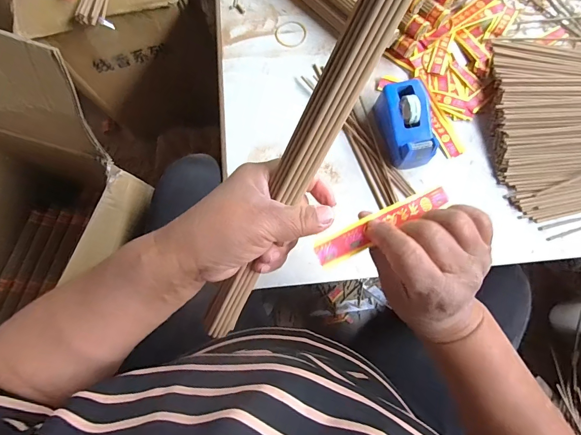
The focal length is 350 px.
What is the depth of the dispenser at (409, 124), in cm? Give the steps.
Endpoints: (395, 82), (413, 168)
Physical size: about 11.1 cm
Apparent size = sqrt((413 - 395)^2 + (168 - 82)^2) = 88 px
Distance = focal length * physical size / apparent size = 350 * 11.1 / 88 = 44.1 cm
